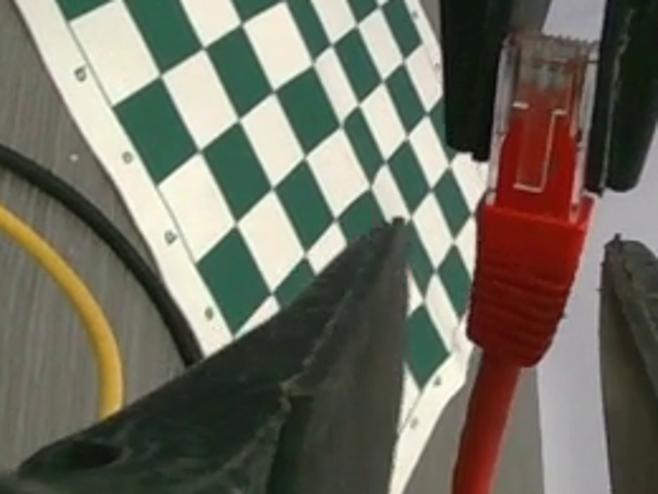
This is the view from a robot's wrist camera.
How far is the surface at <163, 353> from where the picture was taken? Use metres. around 0.455 metres
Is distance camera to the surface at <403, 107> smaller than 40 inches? yes
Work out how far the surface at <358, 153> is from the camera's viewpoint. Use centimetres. around 60.9 centimetres
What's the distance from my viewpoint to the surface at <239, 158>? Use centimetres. around 51.8 centimetres
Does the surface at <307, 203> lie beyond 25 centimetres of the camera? yes
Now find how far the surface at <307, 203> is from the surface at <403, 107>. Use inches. around 5.4 inches
